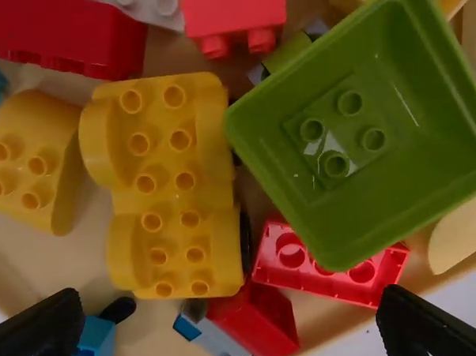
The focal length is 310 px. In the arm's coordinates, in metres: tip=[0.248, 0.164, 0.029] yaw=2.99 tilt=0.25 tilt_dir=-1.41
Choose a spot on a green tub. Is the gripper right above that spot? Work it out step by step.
Green tub: at (338, 216)
Spot straight below the gripper: (237, 258)
Gap right in the picture ≈ 0.037 m
Gap up in the picture ≈ 0.021 m
Picture right, in the arm's axes = (cos(yaw), sin(yaw)) = (cos(2.99), sin(2.99)) = (-0.989, 0.151)
Picture up, in the arm's axes = (-sin(yaw), cos(yaw)) = (-0.151, -0.989)
Move = gap right × picture right + gap up × picture up = 0.037 × (-0.989, 0.151) + 0.021 × (-0.151, -0.989) = (-0.040, -0.015) m
Goal = tip + move = (0.248, 0.164) + (-0.040, -0.015) = (0.208, 0.149) m
Distance to move = √((-0.040)² + (-0.015)²) = 0.043 m
Lined up (within 0.02 m)? 0.043 ≥ 0.02, so no
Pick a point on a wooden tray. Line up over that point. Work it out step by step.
Wooden tray: at (148, 327)
Spot straight below the gripper: (237, 258)
Gap right in the picture ≈ -0.053 m
Gap up in the picture ≈ -0.059 m
Picture right, in the arm's axes = (cos(yaw), sin(yaw)) = (cos(2.99), sin(2.99)) = (-0.989, 0.151)
Picture up, in the arm's axes = (-sin(yaw), cos(yaw)) = (-0.151, -0.989)
Move = gap right × picture right + gap up × picture up = -0.053 × (-0.989, 0.151) + (-0.059) × (-0.151, -0.989) = (0.061, 0.050) m
Goal = tip + move = (0.248, 0.164) + (0.061, 0.050) = (0.309, 0.214) m
Distance to move = √(0.061² + 0.050²) = 0.079 m
Lined up to begin with (within 0.02 m)? 0.079 ≥ 0.02, so no
